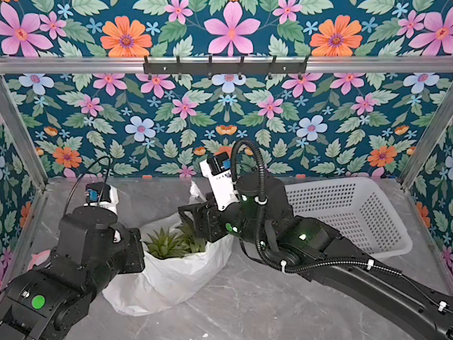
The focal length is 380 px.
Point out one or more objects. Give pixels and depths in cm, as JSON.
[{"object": "black hook rail", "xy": [177, 66], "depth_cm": 93.9}]
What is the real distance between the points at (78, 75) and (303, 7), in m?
0.57
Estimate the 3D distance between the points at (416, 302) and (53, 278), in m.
0.45
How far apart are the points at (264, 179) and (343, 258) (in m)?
0.15
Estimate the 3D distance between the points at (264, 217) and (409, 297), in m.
0.21
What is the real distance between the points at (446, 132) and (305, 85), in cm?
43.3
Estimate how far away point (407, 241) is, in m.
0.96
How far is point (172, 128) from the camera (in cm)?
111.8
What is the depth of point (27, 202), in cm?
120.4
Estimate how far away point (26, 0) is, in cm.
84.2
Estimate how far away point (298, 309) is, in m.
0.95
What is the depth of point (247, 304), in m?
0.96
